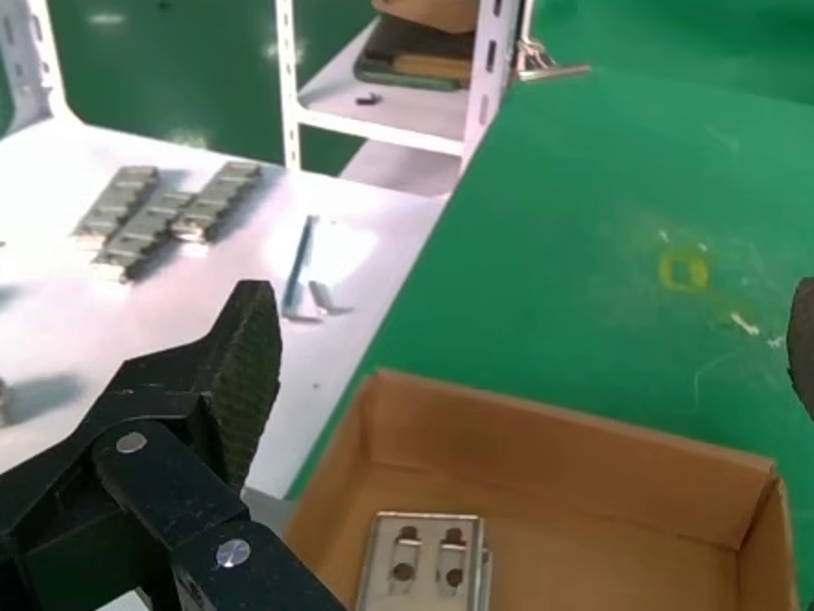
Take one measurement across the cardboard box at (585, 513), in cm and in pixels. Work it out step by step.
Physical span ≈ 19.3 cm
Endpoints: (308, 485), (789, 534)
Span in pixels = √((789 - 308)² + (534 - 485)²) = 483 px
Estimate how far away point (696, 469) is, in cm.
33.9
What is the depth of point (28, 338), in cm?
57.2
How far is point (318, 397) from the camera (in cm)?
54.9
